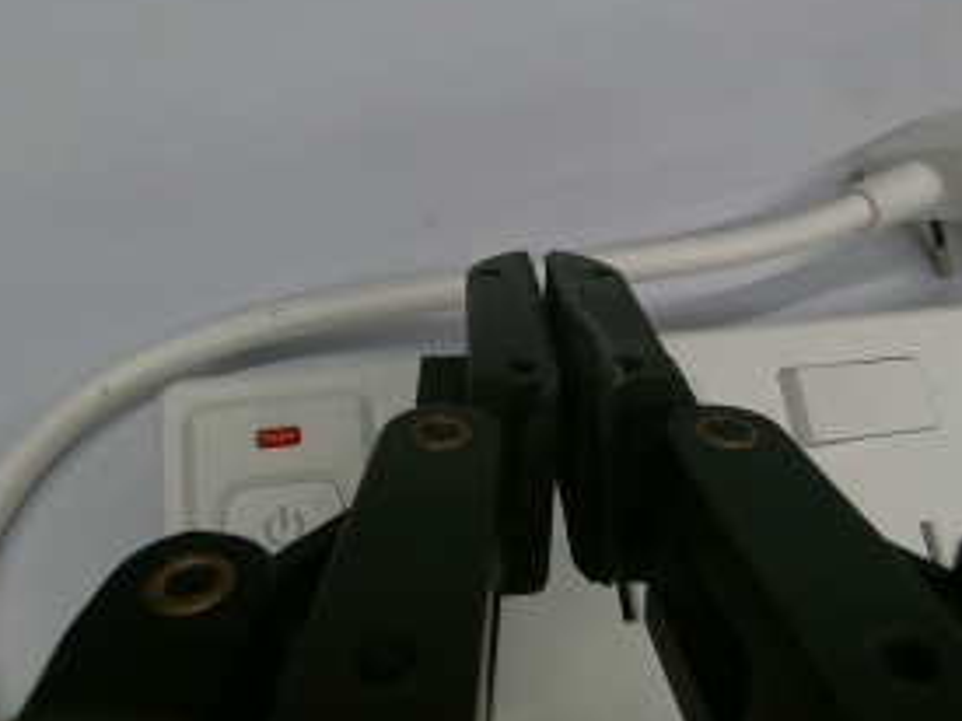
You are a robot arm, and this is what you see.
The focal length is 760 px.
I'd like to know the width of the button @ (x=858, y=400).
1.3 cm
